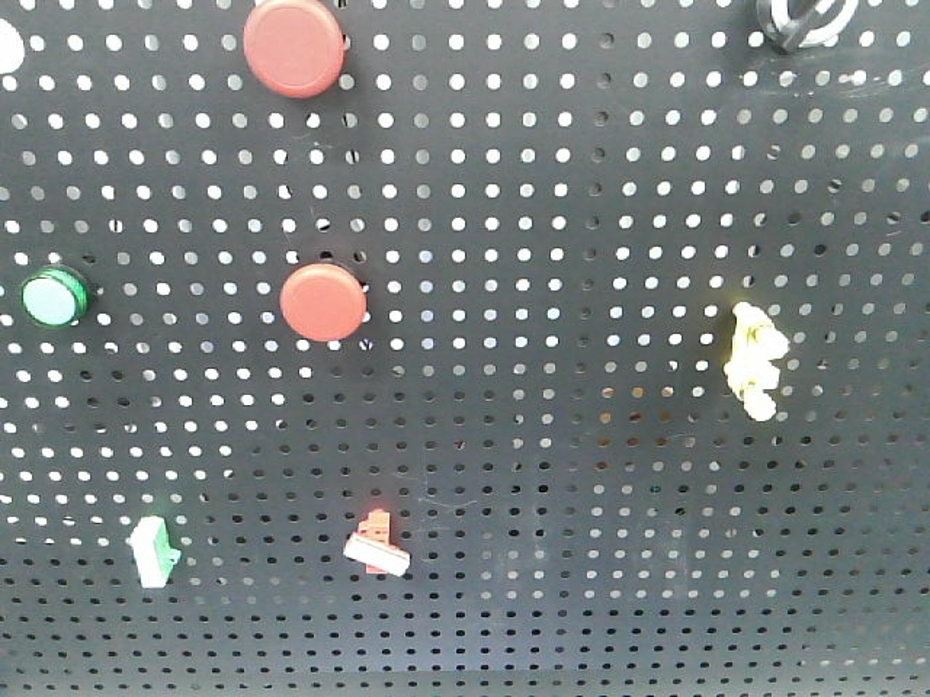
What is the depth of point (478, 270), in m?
0.347
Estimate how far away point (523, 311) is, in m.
0.357
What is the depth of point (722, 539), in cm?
42.4
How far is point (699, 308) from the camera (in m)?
0.359
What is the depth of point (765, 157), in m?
0.327
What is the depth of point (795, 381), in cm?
38.1
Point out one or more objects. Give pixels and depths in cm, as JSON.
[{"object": "black perforated pegboard", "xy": [532, 347], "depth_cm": 36.6}, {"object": "small red push button", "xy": [321, 302], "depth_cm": 32.6}, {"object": "large red push button", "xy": [297, 50], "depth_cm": 28.0}, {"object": "green illuminated push button", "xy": [54, 296], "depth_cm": 33.3}]
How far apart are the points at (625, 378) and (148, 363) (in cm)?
24.7
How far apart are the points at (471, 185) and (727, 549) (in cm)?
26.7
